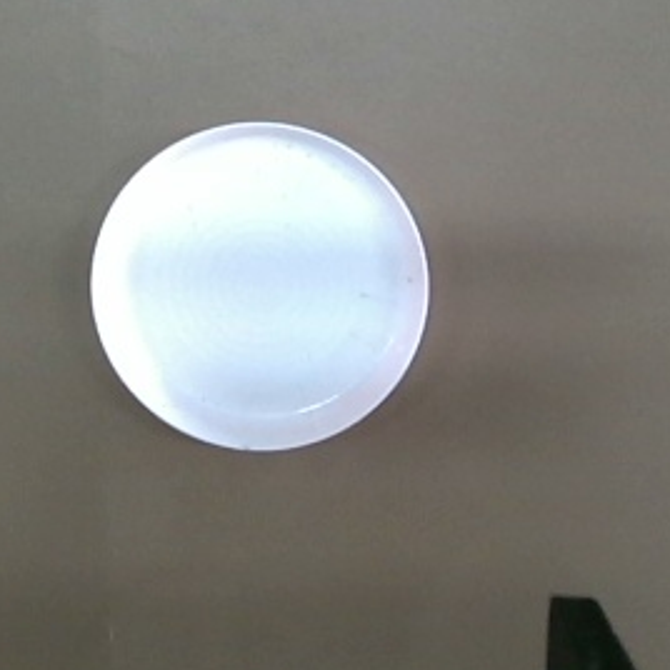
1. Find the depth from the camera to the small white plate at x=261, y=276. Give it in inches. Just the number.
21.6
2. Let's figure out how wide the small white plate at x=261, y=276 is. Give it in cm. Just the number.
18.6
